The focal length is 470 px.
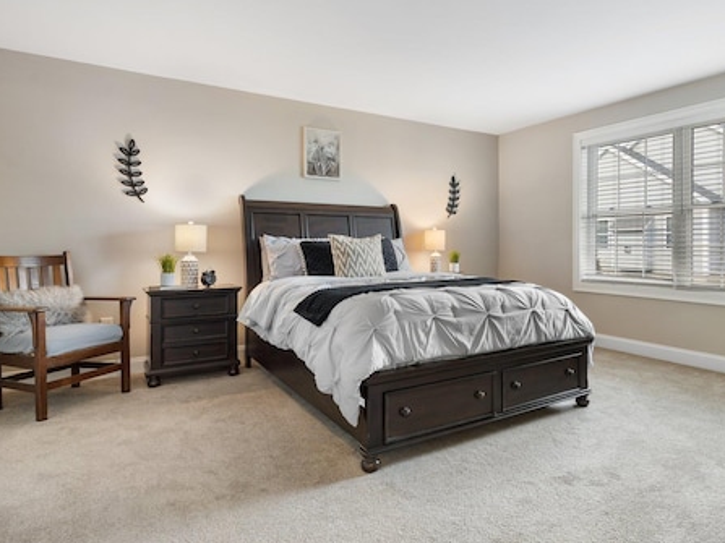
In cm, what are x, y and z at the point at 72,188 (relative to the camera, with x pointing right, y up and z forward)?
(-226, 66, 395)

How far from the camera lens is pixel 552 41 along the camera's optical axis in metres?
3.16

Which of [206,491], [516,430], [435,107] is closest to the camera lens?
[206,491]

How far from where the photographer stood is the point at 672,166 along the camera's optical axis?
405 centimetres

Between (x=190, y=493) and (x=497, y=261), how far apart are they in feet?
15.3

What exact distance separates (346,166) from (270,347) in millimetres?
2123

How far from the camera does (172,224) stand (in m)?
4.32

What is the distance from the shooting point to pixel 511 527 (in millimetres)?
1798

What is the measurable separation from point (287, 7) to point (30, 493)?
2806 millimetres

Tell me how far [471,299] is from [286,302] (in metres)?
1.28

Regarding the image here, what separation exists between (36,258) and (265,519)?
9.35 ft

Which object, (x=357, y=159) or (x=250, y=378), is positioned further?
(x=357, y=159)

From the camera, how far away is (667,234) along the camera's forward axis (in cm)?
413

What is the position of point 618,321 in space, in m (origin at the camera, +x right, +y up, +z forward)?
(2.58, -0.50, 4.55)

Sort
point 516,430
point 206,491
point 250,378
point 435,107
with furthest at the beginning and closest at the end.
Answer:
1. point 435,107
2. point 250,378
3. point 516,430
4. point 206,491

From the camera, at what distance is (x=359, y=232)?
490 cm

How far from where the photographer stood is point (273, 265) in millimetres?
4131

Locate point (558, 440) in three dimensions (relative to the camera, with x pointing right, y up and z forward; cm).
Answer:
(109, -93, 256)

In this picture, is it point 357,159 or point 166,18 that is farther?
point 357,159

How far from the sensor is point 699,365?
12.7 ft

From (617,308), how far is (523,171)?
198 cm

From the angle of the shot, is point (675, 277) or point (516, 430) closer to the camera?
point (516, 430)

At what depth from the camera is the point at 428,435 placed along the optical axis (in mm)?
2472
